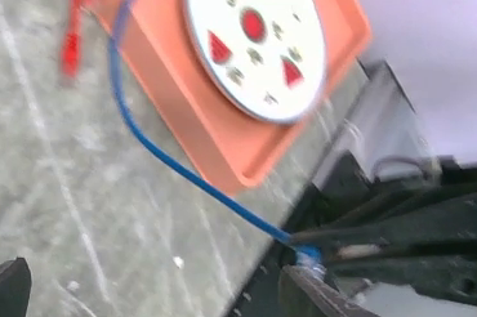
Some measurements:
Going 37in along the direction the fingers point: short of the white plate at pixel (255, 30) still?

Nope.

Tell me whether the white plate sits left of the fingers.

Nope.

